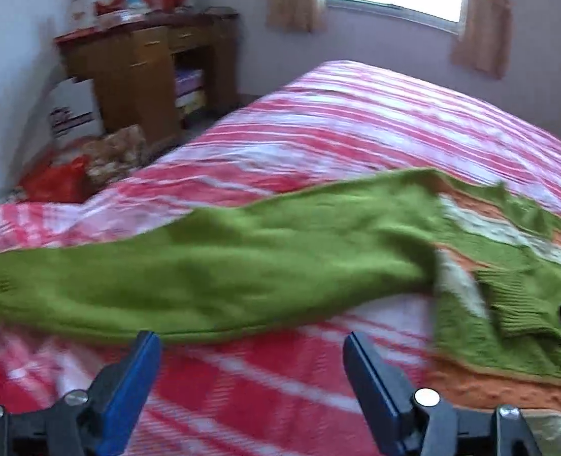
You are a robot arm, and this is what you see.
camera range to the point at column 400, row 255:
0.24 m.
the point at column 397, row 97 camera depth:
0.73 m.
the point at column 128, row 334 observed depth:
0.16 m.
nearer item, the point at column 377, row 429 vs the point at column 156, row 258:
The point at column 377, row 429.
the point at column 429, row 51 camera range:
1.65 m.
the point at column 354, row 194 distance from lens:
0.30 m.
